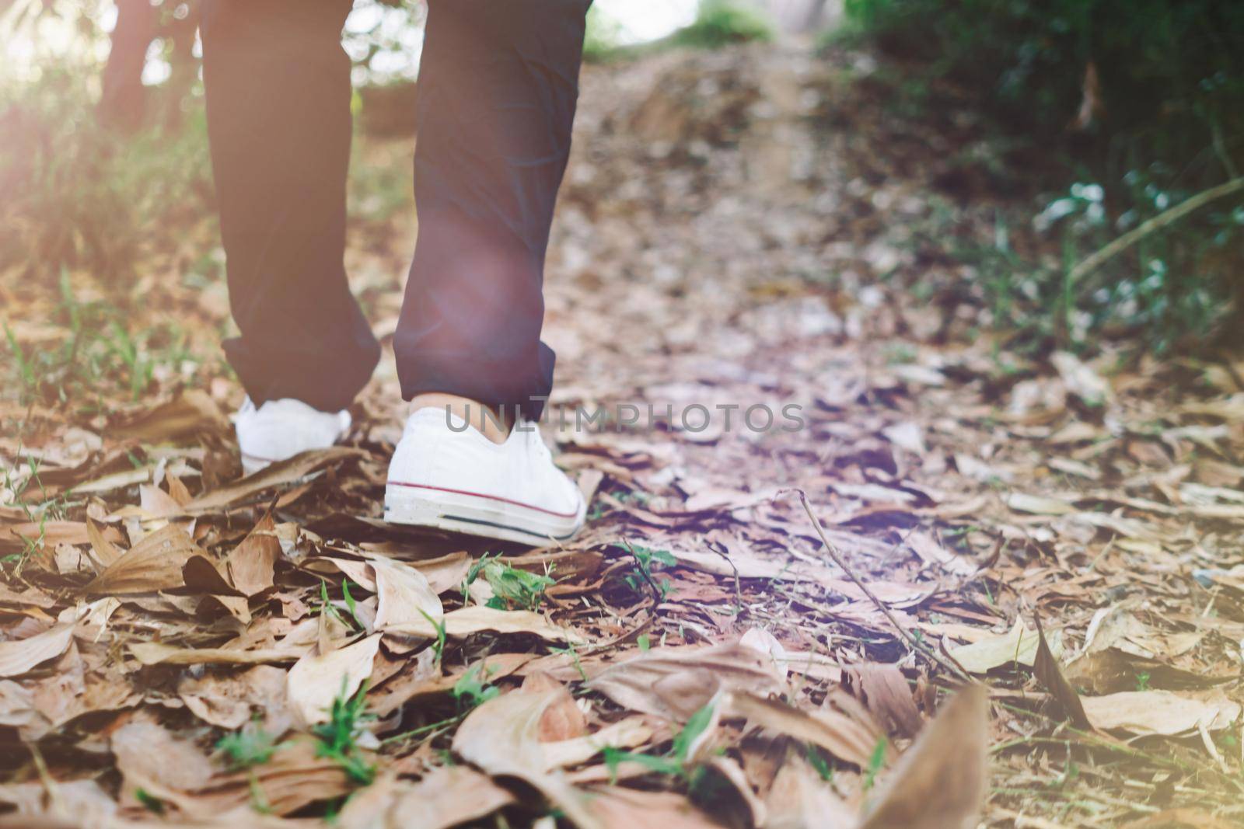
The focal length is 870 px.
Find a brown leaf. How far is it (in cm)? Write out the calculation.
Pixel: (485, 621)
Endpoints: (391, 624), (582, 639)
Apparent size = sqrt((582 - 391)^2 + (639 - 624)^2) = 192 px
Actual size ≈ 14.3 cm
Distance = focal length * actual size / apparent size = 870 * 14.3 / 192 = 64.8 cm
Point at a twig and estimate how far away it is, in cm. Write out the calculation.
Pixel: (875, 599)
Endpoints: (785, 490), (964, 681)
Apparent size = sqrt((964 - 785)^2 + (681 - 490)^2) = 262 px
Actual size ≈ 19.6 cm
Distance = focal length * actual size / apparent size = 870 * 19.6 / 262 = 65.1 cm
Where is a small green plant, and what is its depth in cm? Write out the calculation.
Pixel: (671, 757)
Endpoints: (609, 775), (712, 721)
Apparent size = sqrt((712 - 609)^2 + (775 - 721)^2) = 116 px
Actual size ≈ 6.9 cm
Distance = focal length * actual size / apparent size = 870 * 6.9 / 116 = 51.8 cm
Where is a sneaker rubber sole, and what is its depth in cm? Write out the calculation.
Pixel: (476, 513)
Endpoints: (385, 499), (576, 528)
Apparent size = sqrt((576 - 385)^2 + (528 - 499)^2) = 193 px
Actual size ≈ 16.8 cm
Distance = focal length * actual size / apparent size = 870 * 16.8 / 193 = 75.7 cm
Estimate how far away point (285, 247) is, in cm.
82.5
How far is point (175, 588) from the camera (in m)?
0.664
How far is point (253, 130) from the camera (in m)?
0.778
